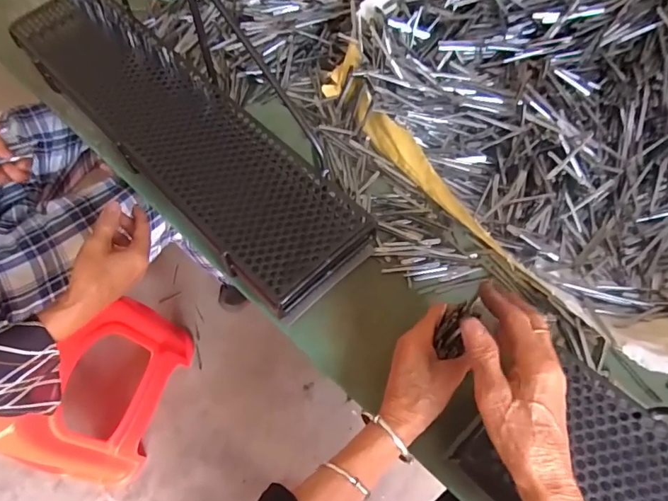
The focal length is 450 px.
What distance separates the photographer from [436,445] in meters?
0.432

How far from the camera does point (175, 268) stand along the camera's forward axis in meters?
1.200

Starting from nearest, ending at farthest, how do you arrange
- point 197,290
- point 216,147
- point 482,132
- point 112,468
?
point 216,147 → point 482,132 → point 112,468 → point 197,290

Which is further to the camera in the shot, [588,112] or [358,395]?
[588,112]

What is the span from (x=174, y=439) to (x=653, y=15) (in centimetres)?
113.3

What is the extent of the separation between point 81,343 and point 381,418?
55.0cm

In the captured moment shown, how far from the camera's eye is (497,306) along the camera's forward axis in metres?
0.390

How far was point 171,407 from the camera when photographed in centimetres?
102.2

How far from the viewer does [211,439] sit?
99.1 centimetres

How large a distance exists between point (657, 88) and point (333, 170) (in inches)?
15.79

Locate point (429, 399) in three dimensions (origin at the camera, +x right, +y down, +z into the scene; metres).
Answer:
(0.086, 0.139, 0.412)

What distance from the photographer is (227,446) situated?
97.9cm

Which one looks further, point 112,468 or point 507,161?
point 112,468

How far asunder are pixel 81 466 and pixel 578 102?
41.52 inches

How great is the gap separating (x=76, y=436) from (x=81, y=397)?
0.270m

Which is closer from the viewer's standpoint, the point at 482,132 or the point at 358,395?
the point at 358,395

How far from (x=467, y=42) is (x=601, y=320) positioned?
410 mm

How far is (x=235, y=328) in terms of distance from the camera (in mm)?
1113

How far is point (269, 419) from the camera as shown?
1012 millimetres

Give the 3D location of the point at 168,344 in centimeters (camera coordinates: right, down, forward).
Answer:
(-39.7, 22.5, 101.4)

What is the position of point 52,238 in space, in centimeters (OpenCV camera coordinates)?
(-38.6, -1.6, 58.1)

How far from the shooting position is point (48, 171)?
2.474ft

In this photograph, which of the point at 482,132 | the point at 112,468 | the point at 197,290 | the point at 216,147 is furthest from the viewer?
the point at 197,290
